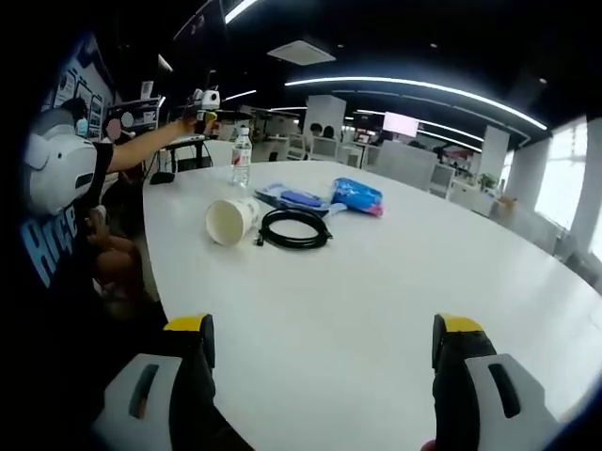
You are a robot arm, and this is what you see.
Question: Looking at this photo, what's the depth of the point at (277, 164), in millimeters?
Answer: 932mm

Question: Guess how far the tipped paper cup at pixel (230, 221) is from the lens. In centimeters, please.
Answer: 28.6cm

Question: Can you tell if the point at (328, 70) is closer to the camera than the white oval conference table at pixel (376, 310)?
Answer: no

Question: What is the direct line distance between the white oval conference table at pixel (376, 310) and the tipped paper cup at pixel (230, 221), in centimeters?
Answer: 24.1cm

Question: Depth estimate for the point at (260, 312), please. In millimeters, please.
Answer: 193mm

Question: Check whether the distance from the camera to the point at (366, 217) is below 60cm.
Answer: yes

